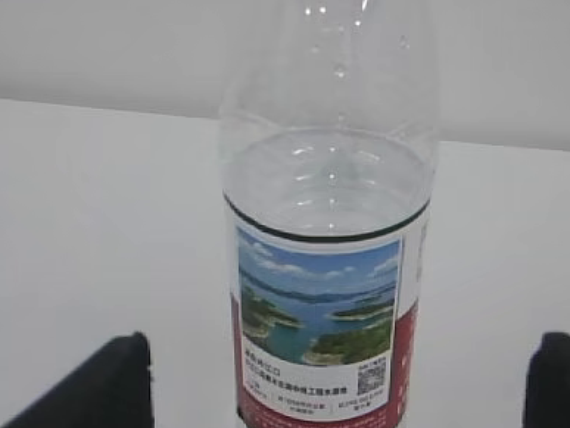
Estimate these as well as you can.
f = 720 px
In this photo, of the spot at pixel (x=276, y=331) and the spot at pixel (x=209, y=44), the more distant one is the spot at pixel (x=209, y=44).
The 3D distance between the spot at pixel (x=276, y=331) and the spot at pixel (x=209, y=44) comes to 34 centimetres.
The distance from the camera to the spot at pixel (x=498, y=25) is 47 centimetres.
The segment joining the spot at pixel (x=498, y=25) and the spot at pixel (x=78, y=249) has a length of 30 centimetres.
The estimated depth of the spot at pixel (x=436, y=36) from the camera is 48 centimetres.
Looking at the spot at pixel (x=78, y=249) and the spot at pixel (x=170, y=111), the one further back is the spot at pixel (x=170, y=111).
